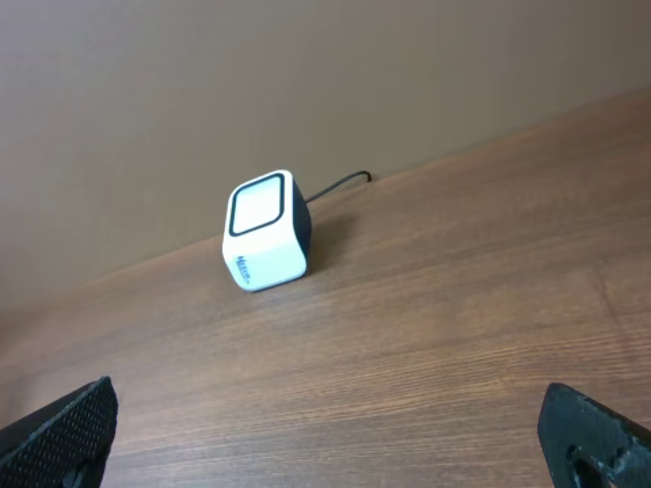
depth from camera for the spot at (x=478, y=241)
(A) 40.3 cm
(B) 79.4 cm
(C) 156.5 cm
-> (A) 40.3 cm
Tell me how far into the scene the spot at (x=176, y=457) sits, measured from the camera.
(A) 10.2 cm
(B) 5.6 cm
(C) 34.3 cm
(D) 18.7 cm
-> (C) 34.3 cm
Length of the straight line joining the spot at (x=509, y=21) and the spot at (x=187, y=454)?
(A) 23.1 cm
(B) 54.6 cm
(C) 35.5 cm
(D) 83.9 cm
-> (B) 54.6 cm
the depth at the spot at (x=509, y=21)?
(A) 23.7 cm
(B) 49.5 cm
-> (B) 49.5 cm
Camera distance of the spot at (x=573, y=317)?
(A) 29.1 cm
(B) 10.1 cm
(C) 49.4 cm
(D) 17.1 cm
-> (A) 29.1 cm
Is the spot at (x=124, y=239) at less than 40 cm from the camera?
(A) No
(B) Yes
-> (A) No
